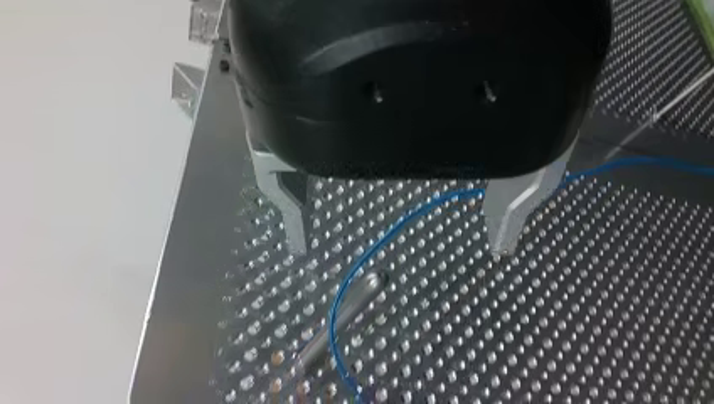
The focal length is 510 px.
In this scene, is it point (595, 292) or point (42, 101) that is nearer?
point (42, 101)

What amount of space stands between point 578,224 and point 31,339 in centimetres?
50.3

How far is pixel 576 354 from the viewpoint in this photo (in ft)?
1.53

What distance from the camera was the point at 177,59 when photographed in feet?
1.67

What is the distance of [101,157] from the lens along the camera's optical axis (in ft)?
1.35

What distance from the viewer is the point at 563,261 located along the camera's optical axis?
0.52 meters

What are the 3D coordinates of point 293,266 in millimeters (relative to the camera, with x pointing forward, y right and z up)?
(413, -56, -39)

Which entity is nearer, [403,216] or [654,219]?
[403,216]

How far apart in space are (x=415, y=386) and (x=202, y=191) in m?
0.23

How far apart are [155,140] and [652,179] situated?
0.57 metres

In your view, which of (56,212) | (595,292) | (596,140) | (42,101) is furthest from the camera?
(596,140)

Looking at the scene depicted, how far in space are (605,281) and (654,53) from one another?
487 millimetres

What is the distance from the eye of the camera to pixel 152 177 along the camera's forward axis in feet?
1.37

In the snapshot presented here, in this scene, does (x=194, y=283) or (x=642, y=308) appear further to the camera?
(x=642, y=308)

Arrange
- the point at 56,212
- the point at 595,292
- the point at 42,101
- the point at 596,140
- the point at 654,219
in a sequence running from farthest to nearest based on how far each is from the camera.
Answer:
the point at 596,140, the point at 654,219, the point at 595,292, the point at 42,101, the point at 56,212

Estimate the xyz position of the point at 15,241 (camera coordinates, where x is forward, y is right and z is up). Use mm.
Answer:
(355, -240, -16)

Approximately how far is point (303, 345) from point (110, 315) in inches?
5.33

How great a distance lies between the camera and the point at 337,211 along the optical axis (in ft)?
1.50

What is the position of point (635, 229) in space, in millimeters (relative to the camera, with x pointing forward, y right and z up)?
(581, 308, -13)

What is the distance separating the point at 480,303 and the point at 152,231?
0.28 m

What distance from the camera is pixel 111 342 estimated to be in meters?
0.34

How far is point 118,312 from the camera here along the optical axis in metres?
0.35

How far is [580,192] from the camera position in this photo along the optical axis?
580mm
